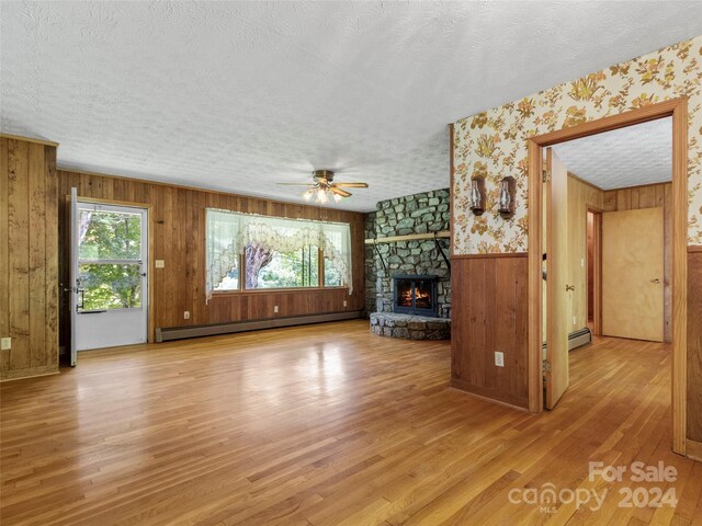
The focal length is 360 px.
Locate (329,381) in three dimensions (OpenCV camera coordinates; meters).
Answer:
(-0.21, 1.16, 3.53)

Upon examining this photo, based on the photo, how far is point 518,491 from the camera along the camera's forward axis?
70.7 inches

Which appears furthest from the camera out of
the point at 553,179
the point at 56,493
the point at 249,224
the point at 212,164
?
the point at 249,224

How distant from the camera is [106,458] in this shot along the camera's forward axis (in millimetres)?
2113

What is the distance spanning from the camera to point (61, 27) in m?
1.99

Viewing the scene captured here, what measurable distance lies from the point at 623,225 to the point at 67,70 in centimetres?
707

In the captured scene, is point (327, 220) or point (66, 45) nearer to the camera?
point (66, 45)

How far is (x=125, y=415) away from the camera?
8.93 ft

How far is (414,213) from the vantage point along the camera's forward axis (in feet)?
22.0

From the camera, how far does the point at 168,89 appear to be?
2.70 m

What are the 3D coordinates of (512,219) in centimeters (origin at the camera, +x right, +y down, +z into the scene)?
(130, -35, 291)

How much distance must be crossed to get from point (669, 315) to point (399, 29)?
19.2 feet

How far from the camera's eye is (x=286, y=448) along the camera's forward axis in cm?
223

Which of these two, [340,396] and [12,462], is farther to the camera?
[340,396]

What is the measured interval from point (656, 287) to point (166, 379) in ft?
22.0

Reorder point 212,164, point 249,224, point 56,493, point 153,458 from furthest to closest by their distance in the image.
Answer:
1. point 249,224
2. point 212,164
3. point 153,458
4. point 56,493

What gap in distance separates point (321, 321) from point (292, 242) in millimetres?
1765

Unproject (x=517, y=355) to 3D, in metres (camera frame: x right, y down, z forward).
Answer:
(1.32, 0.74, 2.88)

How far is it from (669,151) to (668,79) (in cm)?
234

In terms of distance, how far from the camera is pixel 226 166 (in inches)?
186

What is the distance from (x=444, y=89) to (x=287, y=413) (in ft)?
8.93

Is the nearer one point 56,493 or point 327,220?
point 56,493

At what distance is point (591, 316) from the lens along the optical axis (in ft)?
25.5
